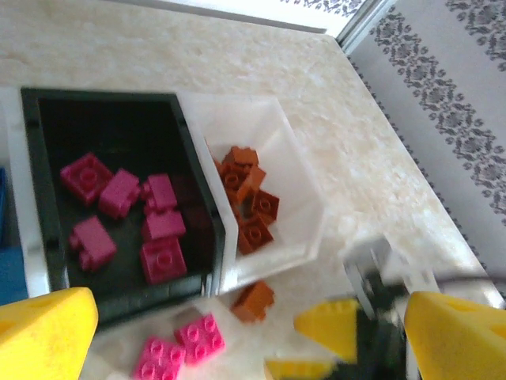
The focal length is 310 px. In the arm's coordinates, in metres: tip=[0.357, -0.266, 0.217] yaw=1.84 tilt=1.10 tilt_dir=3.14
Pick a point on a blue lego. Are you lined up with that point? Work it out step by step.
Blue lego: at (13, 284)
Where the gripper would land, going straight down: (127, 358)
Error right in the image ≈ -0.087 m
Error up in the image ≈ 0.037 m
Image right, in the arm's axes = (cos(yaw), sin(yaw)) = (cos(1.84), sin(1.84)) = (-0.266, 0.964)
Image up, in the arm's axes = (-sin(yaw), cos(yaw)) = (-0.964, -0.266)
Move = error right * image right + error up * image up = -0.087 * (-0.266, 0.964) + 0.037 * (-0.964, -0.266) = (-0.013, -0.094) m
Goal = tip + move = (0.357, -0.266) + (-0.013, -0.094) = (0.344, -0.360) m
Distance to move = sqrt((-0.013)^2 + (-0.094)^2) = 0.095 m
Lined up (within 0.02 m)? 0.095 >= 0.02, so no
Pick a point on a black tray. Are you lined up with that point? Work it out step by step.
Black tray: at (136, 132)
Where the gripper would land, going straight down: (127, 358)
Error right in the image ≈ -0.039 m, after correcting for the viewing angle (in raw pixels, the point is right of the landing spot)
Error up in the image ≈ 0.191 m
Image right, in the arm's axes = (cos(yaw), sin(yaw)) = (cos(1.84), sin(1.84)) = (-0.266, 0.964)
Image up, in the arm's axes = (-sin(yaw), cos(yaw)) = (-0.964, -0.266)
Move = error right * image right + error up * image up = -0.039 * (-0.266, 0.964) + 0.191 * (-0.964, -0.266) = (-0.174, -0.088) m
Goal = tip + move = (0.357, -0.266) + (-0.174, -0.088) = (0.183, -0.354) m
Distance to move = sqrt((-0.174)^2 + (-0.088)^2) = 0.195 m
Lined up (within 0.02 m)? 0.195 >= 0.02, so no
